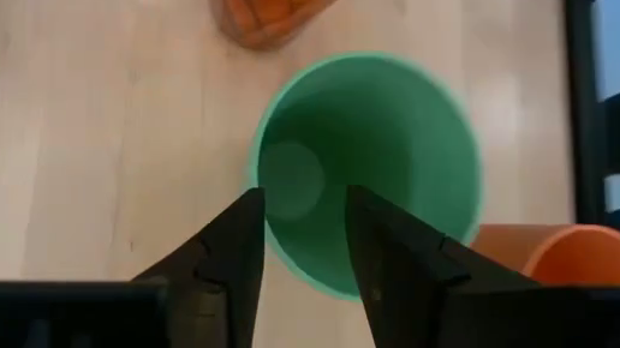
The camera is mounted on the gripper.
Going by the hand-eye camera, the hand must shift toward the orange-red cup near x=561, y=253 down.
I need to move sideways to line up with the green cup near x=363, y=126, and the move is 4.1 centimetres right.
For the fingers to line up with the orange-red cup near x=561, y=253, the hand should shift 15.0 centimetres right.
Along the tool axis, the green cup near x=363, y=126 sits beyond the tool tip by 9.0 centimetres.
